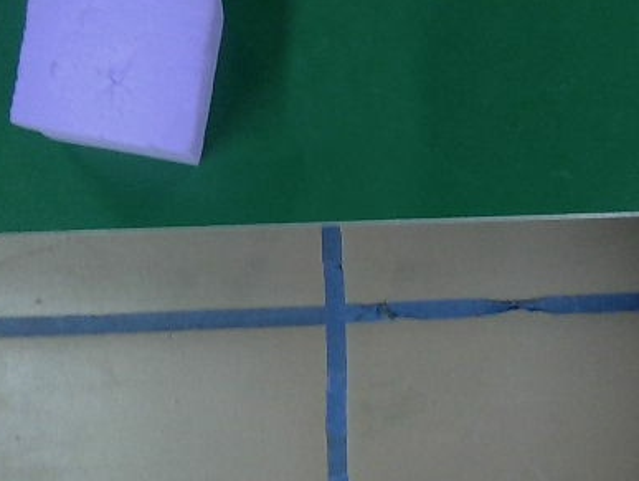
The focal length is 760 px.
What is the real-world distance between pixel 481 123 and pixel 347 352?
0.469ft

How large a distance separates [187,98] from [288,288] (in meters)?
0.153

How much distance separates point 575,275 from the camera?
39.9 cm

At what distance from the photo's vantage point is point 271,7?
30.3 centimetres

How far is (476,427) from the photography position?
402 millimetres

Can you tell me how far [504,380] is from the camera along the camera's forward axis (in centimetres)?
40.1

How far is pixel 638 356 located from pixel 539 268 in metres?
0.072

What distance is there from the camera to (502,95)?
12.32 inches

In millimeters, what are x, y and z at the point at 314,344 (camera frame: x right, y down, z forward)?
(-3, 53, 393)

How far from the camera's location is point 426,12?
308mm

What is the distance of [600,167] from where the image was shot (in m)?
0.318

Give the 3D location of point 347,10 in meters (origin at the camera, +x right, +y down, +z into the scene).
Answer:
(0.011, -0.092, 0.305)

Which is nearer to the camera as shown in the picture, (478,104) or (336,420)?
(478,104)

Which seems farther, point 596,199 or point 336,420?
point 336,420

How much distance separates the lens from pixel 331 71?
0.307 m

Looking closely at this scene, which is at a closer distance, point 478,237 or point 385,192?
point 385,192

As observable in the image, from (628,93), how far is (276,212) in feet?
0.500

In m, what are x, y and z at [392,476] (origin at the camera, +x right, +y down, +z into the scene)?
(0.038, 0.124, 0.402)

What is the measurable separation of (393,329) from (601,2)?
18.1 centimetres

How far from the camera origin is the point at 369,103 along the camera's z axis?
1.015ft

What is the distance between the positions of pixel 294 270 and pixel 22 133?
0.488ft
